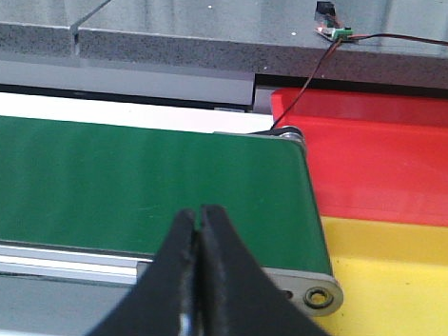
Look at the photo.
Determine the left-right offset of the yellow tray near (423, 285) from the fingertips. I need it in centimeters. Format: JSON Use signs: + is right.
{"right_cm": 16.3}

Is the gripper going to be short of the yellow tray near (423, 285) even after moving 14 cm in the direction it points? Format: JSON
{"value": true}

